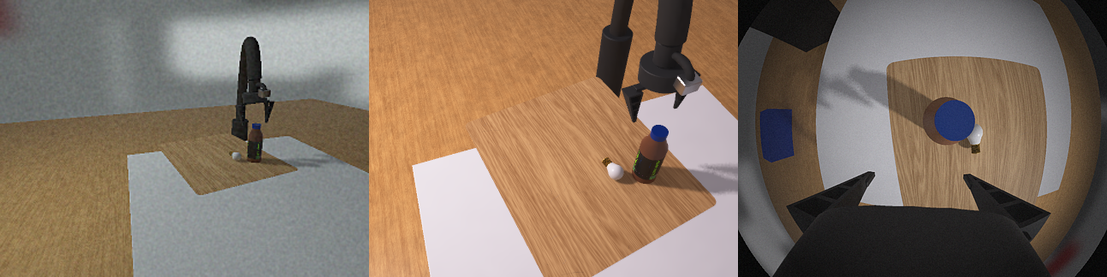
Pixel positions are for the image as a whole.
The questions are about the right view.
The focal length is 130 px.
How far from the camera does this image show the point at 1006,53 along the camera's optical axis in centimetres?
19.6

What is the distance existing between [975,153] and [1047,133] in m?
0.23

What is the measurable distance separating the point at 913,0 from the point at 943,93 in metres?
0.27

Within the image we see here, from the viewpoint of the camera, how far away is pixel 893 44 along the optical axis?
0.21 meters

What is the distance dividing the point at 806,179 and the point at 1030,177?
210.3 centimetres

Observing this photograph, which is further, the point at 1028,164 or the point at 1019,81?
the point at 1028,164

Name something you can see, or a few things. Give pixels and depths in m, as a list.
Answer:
- bulb (975, 138): 0.196 m
- bottle (948, 120): 0.090 m

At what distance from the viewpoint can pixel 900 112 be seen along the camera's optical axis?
0.733 feet

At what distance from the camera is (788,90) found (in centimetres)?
102.3

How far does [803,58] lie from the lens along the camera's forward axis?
959 mm

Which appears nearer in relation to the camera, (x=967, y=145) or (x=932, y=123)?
(x=932, y=123)

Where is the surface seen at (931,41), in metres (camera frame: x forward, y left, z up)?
(0.203, -0.017, 0.191)

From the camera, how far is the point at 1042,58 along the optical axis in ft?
0.61

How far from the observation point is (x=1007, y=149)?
22.3 cm

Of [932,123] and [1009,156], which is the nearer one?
[932,123]

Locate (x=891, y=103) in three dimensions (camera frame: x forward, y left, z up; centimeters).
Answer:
(22.2, 5.7, 6.2)

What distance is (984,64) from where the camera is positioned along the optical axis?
20.4cm

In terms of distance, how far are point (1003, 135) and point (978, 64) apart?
150mm
